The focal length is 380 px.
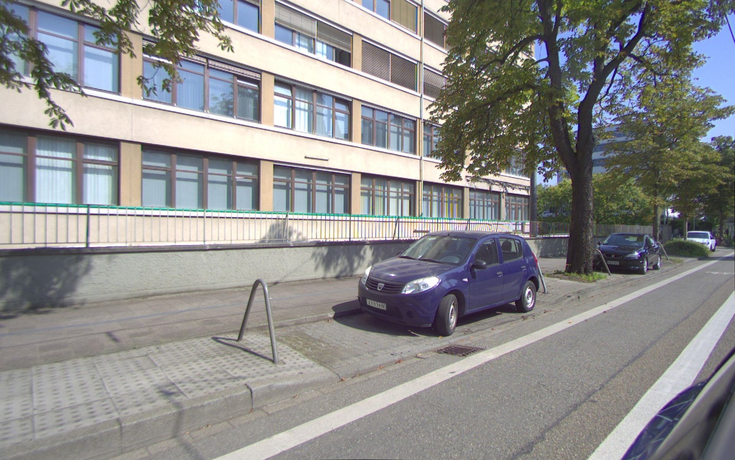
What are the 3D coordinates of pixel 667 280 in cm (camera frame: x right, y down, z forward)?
(914, 157, 1139)

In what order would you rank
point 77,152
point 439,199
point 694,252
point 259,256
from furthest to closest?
point 439,199
point 694,252
point 77,152
point 259,256

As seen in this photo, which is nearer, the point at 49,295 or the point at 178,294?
the point at 49,295

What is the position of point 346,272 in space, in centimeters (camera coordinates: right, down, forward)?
(-45, 124, 1046)

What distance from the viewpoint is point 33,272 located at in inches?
242

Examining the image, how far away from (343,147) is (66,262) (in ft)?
54.7

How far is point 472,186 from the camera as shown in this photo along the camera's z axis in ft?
102

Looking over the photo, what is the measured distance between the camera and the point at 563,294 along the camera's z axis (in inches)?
340

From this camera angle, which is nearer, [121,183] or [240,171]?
[121,183]

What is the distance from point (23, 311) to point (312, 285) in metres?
5.03

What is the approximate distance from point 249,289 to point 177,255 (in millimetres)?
1599

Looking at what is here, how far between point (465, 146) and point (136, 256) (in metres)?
10.8

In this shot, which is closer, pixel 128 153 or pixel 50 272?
pixel 50 272

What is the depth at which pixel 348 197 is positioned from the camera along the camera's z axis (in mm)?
22621

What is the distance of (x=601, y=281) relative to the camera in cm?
1020

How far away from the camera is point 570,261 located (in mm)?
11517

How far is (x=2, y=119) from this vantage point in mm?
12416

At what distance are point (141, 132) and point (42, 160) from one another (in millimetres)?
3325

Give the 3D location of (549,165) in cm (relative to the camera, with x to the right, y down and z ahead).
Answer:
(682, -210, 1384)

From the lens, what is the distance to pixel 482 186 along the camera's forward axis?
31.6 meters

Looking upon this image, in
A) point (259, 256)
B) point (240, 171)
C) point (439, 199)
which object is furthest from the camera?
point (439, 199)

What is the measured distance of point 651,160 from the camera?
17.6 m

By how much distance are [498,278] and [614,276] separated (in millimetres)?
7087
